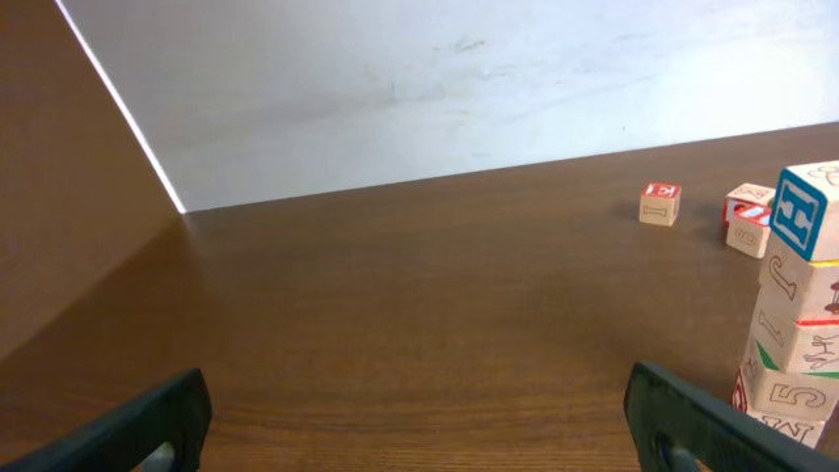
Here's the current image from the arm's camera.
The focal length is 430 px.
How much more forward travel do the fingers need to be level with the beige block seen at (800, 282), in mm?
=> approx. 74 mm
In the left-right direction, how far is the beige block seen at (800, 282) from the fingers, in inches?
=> right: 6.0 in
